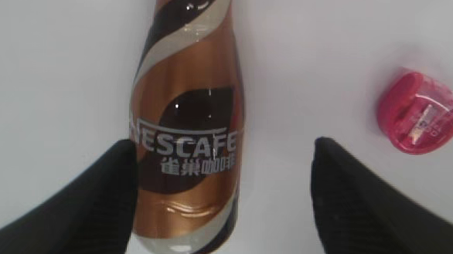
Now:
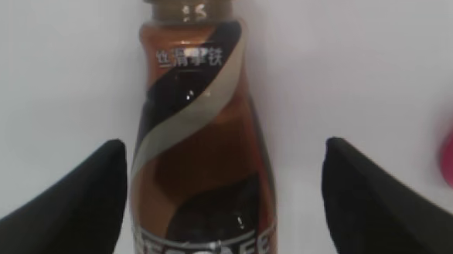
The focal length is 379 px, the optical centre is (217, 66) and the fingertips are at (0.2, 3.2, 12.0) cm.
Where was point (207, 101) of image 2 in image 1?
[201, 23]
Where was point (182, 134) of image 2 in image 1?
[179, 47]
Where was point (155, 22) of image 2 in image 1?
out of view
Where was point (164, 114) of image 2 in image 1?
[167, 31]
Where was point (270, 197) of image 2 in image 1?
[241, 109]
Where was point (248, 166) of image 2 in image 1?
[228, 79]
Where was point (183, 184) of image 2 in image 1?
[176, 84]
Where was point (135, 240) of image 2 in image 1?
[132, 133]
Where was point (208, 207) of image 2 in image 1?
[194, 103]
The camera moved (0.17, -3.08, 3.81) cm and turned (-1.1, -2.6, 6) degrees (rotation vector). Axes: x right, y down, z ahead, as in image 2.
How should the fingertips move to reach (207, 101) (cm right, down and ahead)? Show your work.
In image 1: (201, 23)
Lens distortion: small
With the camera's turn undone = (201, 23) rotated by (1.1, 2.6, -6) degrees = (213, 17)
Parallax in y = 17 - 101 = -84 px
Pixels from centre = 17 - 66 = -49 px
Depth = (focal length × move down - pixels from centre × move ahead) / parallax = (379 × (-3.08) - (-49) × 3.81) / (-84) = (-1167.32 - (-186.69)) / (-84) = -980.63 / (-84) = 11.7 cm
Right of the camera = (x - centre x) × depth / focal length = (207 - 217) × 11.7 / 379 = -0.3 cm
Down from the camera = (y - centre y) × depth / focal length = (101 - 66) × 11.7 / 379 = 1.1 cm
From the fingertips = (right, down, depth) - fingertips = (-0.3, 1.1, 11.7) - (0.2, 3.2, 12.0) = (-0.5, -2.1, -0.3) cm
If I closed now, would that point be between the fingertips? no
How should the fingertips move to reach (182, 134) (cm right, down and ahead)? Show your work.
In image 1: (179, 47)
Lens distortion: small
With the camera's turn undone = (179, 47) rotated by (1.1, 2.6, -6) degrees = (194, 43)
Parallax in y = 43 - 134 = -91 px
Pixels from centre = 43 - 66 = -23 px
Depth = (focal length × move down - pixels from centre × move ahead) / parallax = (379 × (-3.08) - (-23) × 3.81) / (-91) = (-1167.32 - (-87.63)) / (-91) = -1079.69 / (-91) = 11.9 cm
Right of the camera = (x - centre x) × depth / focal length = (182 - 217) × 11.9 / 379 = -1.1 cm
Down from the camera = (y - centre y) × depth / focal length = (134 - 66) × 11.9 / 379 = 2.1 cm
From the fingertips = (right, down, depth) - fingertips = (-1.1, 2.1, 11.9) - (0.2, 3.2, 12.0) = (-1.3, -1.1, -0.1) cm
If I closed now, would that point be between the fingertips? yes
